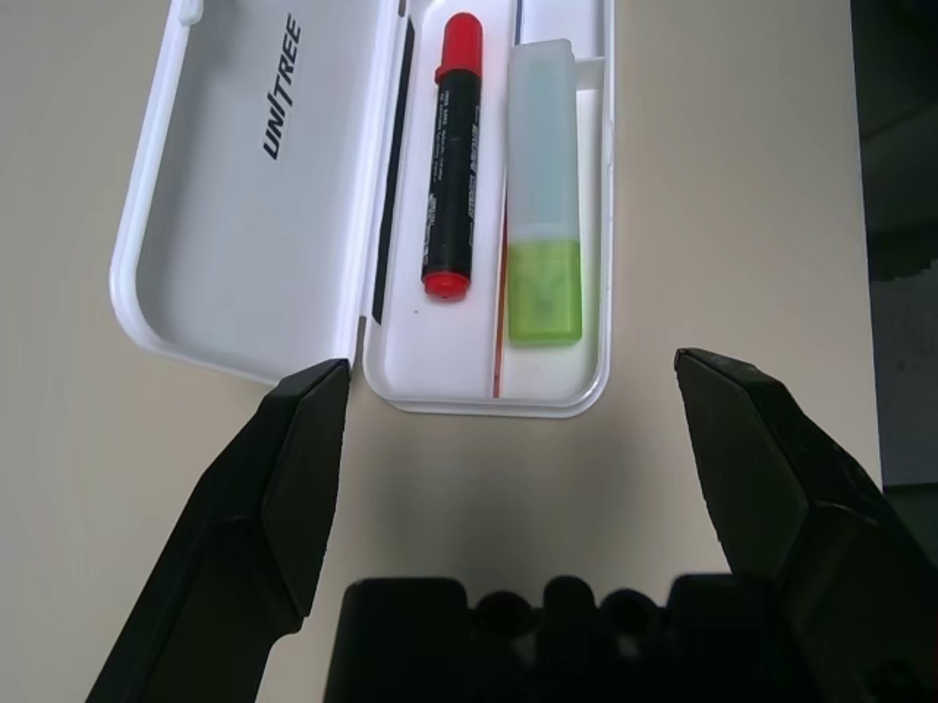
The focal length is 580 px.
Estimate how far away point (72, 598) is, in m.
0.21
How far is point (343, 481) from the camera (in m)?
0.21
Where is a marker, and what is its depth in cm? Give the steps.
Location: (450, 208)
Endpoints: (433, 155), (477, 158)
Size in the image = sqrt((477 - 433)^2 + (158 - 155)^2) = 44 px
Physical size: about 1.7 cm
Distance from the camera = focal length * physical size / size in the image = 580 * 1.7 / 44 = 22.4 cm
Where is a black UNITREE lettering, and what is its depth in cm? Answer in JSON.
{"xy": [279, 98], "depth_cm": 18.8}
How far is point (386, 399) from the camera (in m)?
0.21
